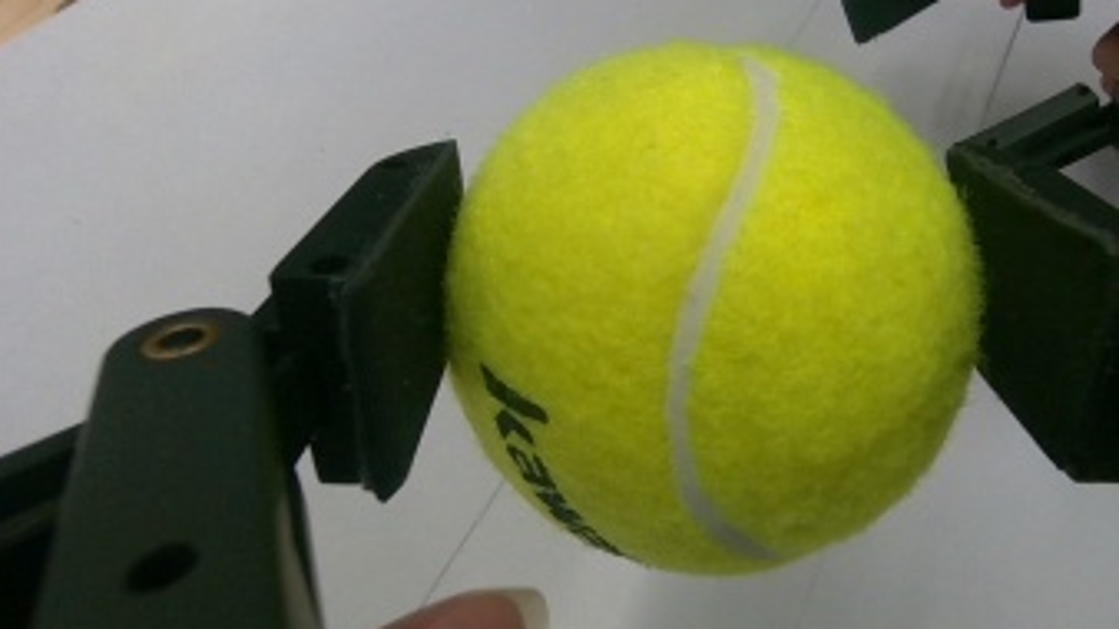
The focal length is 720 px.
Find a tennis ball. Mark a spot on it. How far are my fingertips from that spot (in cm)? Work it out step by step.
Where the fingertips would meet: pixel (687, 224), depth ≈ 10.8 cm
Tennis ball: pixel (716, 296), depth ≈ 7.1 cm
Ahead = object depth - fingertip depth = 7.1 - 10.8 = -3.7 cm
Right of the fingertips ≈ 0.1 cm
Down from the fingertips ≈ 0.9 cm
Straight-line distance = sqrt(ahead^2 + right^2 + down^2) = sqrt((-3.7)^2 + 0.1^2 + 0.9^2) = 3.8 cm
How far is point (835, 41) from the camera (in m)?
0.350
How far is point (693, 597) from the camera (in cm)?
19.9
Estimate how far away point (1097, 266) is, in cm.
7.8
